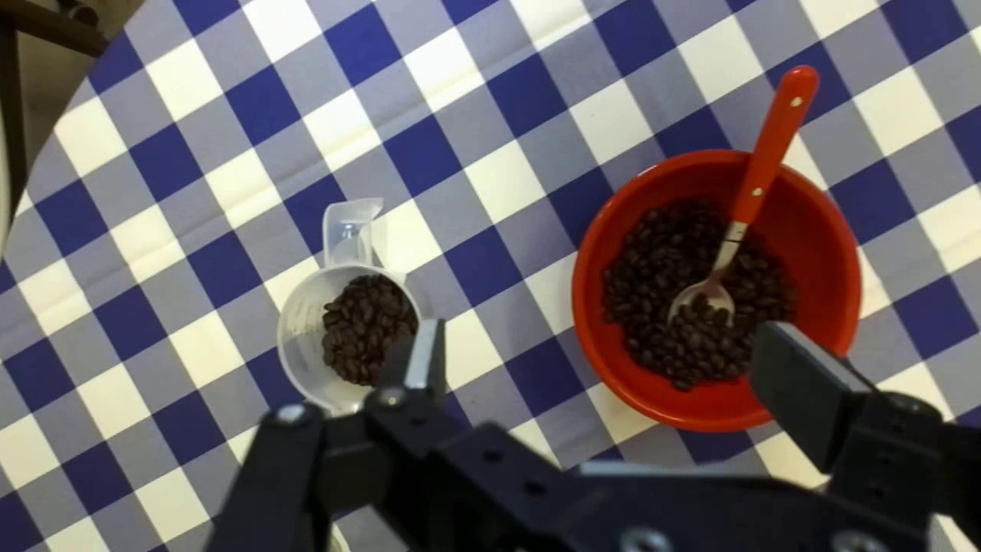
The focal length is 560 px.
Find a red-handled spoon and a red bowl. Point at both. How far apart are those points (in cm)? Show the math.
Red-handled spoon: pixel (775, 137), depth ≈ 29.6 cm
Red bowl: pixel (824, 268), depth ≈ 33.2 cm
Difference across the image ≈ 8.3 cm
Depth difference = 33.2 − 29.6 = 3.6 cm
Distance = √(difference across the image² + depth difference²) = √(8.3² + 3.6²) = 9.0 cm
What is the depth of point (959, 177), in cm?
36.1
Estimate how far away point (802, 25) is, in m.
0.362
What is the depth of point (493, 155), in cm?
38.0
